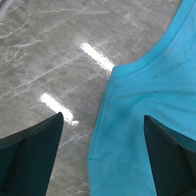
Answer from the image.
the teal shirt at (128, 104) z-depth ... 234 millimeters.
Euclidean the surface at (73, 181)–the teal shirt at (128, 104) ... 147 millimeters.
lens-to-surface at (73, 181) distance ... 248 millimeters.
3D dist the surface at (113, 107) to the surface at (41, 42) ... 138 millimeters.
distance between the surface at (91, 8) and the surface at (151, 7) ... 85 millimeters.
